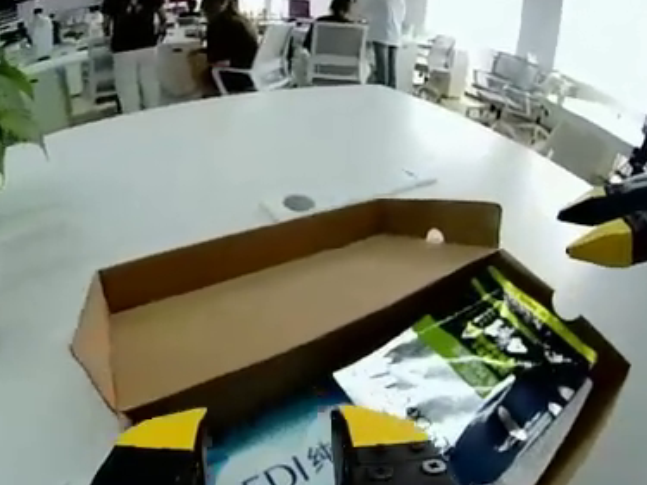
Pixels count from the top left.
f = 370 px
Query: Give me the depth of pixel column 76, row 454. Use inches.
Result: About 7.1 inches.
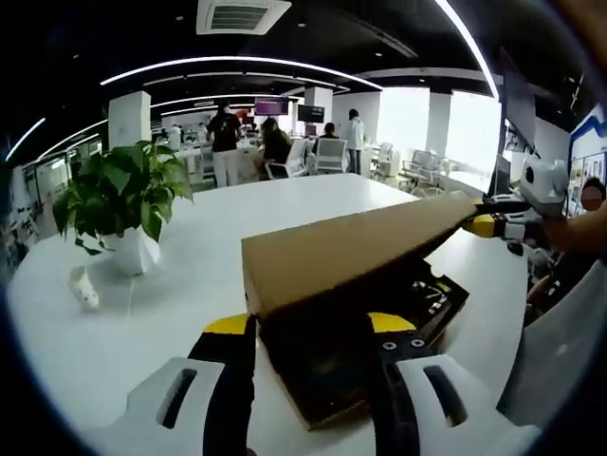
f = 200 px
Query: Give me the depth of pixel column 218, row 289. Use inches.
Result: About 13.9 inches.
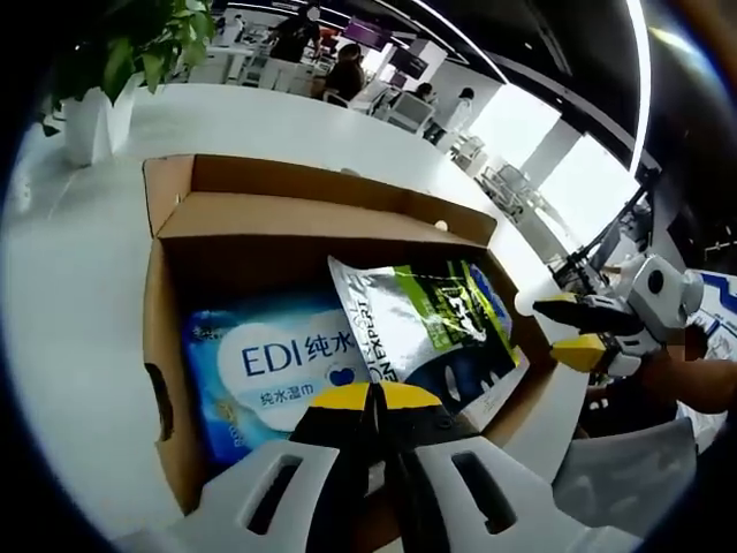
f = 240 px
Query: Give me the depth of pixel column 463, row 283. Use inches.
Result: About 8.3 inches.
